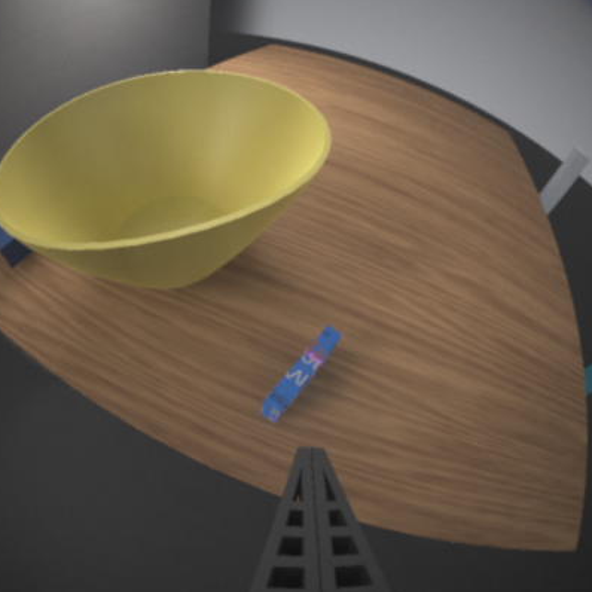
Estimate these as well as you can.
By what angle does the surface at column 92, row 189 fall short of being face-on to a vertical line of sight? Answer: 60 deg
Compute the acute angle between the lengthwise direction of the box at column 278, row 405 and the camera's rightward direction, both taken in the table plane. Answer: 53 deg
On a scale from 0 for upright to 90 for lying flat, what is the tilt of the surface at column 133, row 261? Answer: 21 deg
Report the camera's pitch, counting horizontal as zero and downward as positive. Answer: 55 deg
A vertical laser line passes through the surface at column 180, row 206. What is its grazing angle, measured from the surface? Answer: 90 deg
